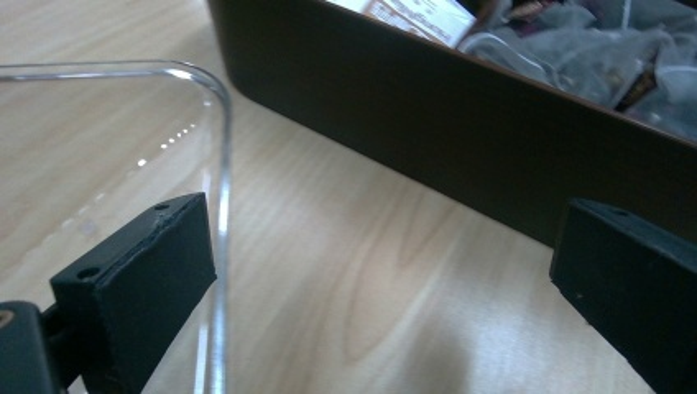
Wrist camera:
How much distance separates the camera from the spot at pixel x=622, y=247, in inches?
2.7 in.
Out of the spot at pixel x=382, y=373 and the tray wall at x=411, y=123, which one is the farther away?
The tray wall at x=411, y=123, it's more distant.
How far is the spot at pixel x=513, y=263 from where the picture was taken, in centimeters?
Looks like 13.7 cm.
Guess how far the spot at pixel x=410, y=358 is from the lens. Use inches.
About 4.6 in.
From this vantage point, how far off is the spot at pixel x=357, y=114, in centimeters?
Somewhere near 14.5 cm.
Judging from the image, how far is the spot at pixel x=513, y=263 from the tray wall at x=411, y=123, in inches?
About 2.6 in apart.
